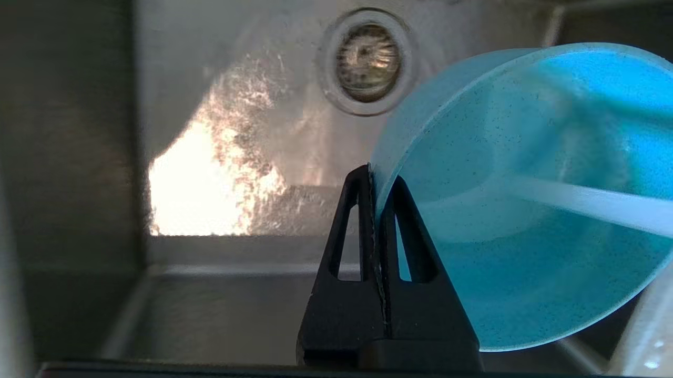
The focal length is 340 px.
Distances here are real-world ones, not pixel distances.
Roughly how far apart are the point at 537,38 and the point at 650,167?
37.3 cm

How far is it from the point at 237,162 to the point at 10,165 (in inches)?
8.06

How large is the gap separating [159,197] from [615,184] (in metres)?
0.377

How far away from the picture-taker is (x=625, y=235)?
5.33 inches

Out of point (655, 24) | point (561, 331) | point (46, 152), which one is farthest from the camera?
point (655, 24)

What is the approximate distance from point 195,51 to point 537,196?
0.316 meters

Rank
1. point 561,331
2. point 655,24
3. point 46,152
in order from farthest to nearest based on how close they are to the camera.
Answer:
1. point 655,24
2. point 46,152
3. point 561,331

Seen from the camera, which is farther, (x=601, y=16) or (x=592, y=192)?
(x=601, y=16)

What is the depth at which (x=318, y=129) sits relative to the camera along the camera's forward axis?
1.271 feet

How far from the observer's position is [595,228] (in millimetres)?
146

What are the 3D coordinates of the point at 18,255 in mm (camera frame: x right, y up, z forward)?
(-182, -33, 192)

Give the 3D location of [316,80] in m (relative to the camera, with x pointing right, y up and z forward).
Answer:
(-0.025, 0.125, 0.370)

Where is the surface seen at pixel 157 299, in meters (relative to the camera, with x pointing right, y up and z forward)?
(-0.193, -0.109, 0.361)

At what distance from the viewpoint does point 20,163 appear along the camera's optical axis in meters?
0.187

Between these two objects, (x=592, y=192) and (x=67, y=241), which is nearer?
(x=592, y=192)

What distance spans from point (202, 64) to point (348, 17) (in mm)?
157

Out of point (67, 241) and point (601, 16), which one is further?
point (601, 16)

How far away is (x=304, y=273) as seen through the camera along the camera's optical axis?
43.1 cm

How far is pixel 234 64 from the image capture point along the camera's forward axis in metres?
0.340

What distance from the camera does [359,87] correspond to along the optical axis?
0.387 metres

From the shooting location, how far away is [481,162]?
0.160 metres

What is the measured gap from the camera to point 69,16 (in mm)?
227

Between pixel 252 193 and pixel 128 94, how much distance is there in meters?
0.154
